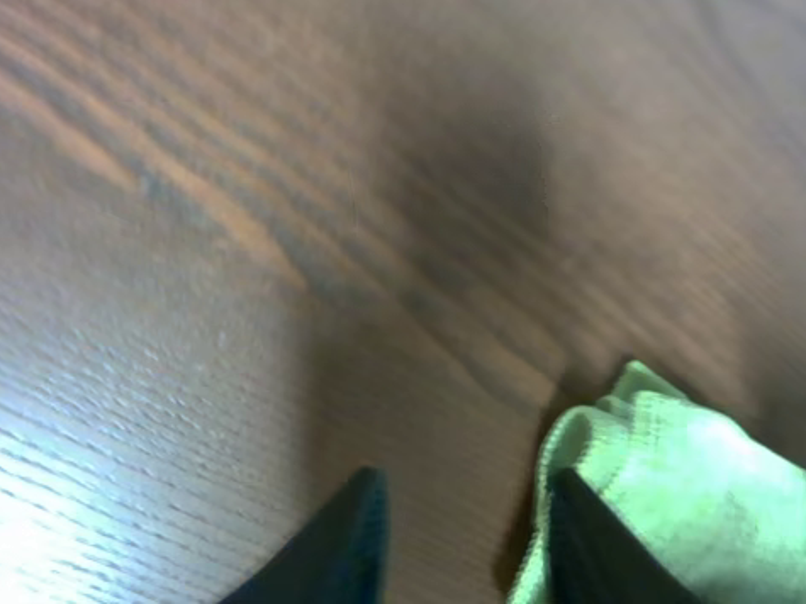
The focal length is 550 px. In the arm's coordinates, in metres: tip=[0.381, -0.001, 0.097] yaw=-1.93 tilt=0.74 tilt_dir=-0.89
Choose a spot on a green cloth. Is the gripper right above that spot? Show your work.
Green cloth: pixel (752, 528)
Where the gripper would land: (328, 442)
Error right in the picture ≈ 0.148 m
Error up in the picture ≈ -0.031 m
Picture right, in the arm's axes = (cos(yaw), sin(yaw)) = (cos(-1.93), sin(-1.93)) = (-0.352, -0.936)
Picture up, in the arm's axes = (-sin(yaw), cos(yaw)) = (0.936, -0.352)
Move = error right × picture right + error up × picture up = 0.148 × (-0.352, -0.936) + (-0.031) × (0.936, -0.352) = (-0.081, -0.128) m
Target = tip + move = (0.381, -0.001) + (-0.081, -0.128) = (0.300, -0.129) m
Distance to move = √((-0.081)² + (-0.128)²) = 0.151 m
Lined up (within 0.02 m)? 0.151 ≥ 0.02, so no
